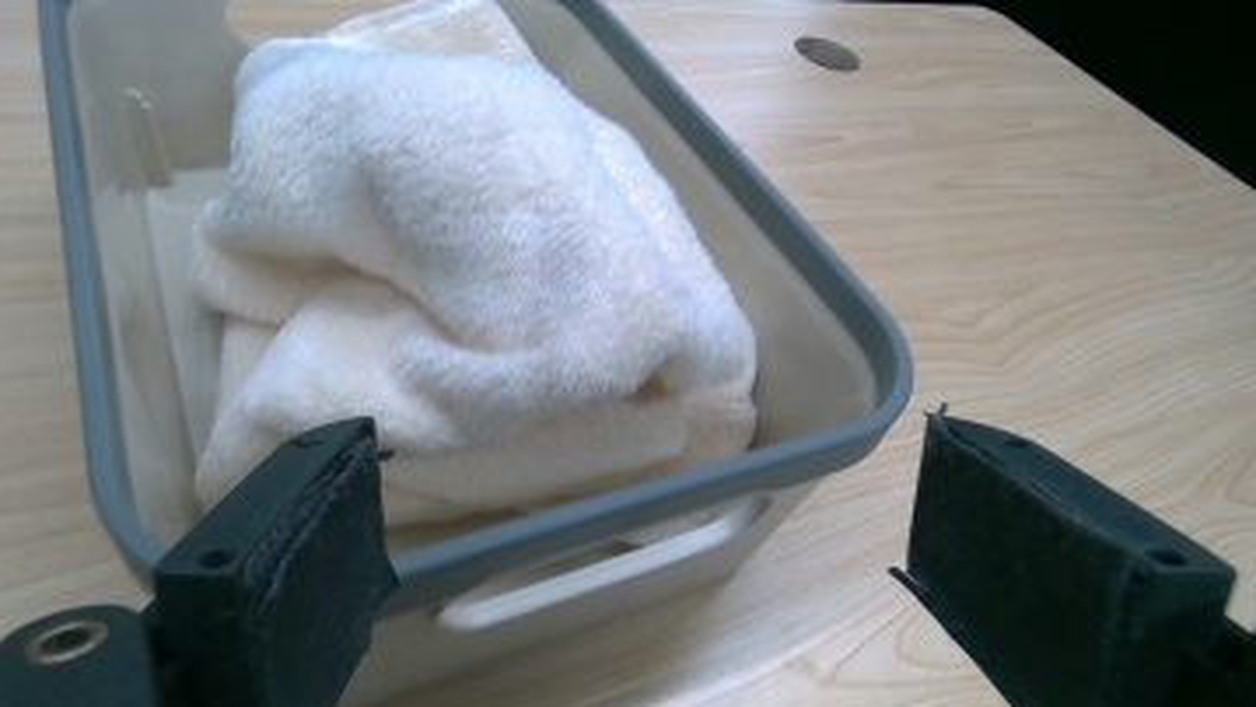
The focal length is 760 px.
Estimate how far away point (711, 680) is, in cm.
22.9
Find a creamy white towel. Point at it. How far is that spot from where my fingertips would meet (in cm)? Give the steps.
Where the fingertips would meet: pixel (635, 470), depth ~ 11.4 cm
Creamy white towel: pixel (467, 264), depth ~ 17.8 cm
Forward = object depth - fingertip depth = 17.8 - 11.4 = 6.4 cm
Right of the fingertips ~ -3.4 cm
Down from the fingertips ~ -4.4 cm
Straight-line distance = sqrt(forward**2 + right**2 + down**2) = sqrt(6.4**2 + (-3.4)**2 + (-4.4)**2) = 8.5 cm
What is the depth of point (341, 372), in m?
0.184
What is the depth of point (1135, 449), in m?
0.333
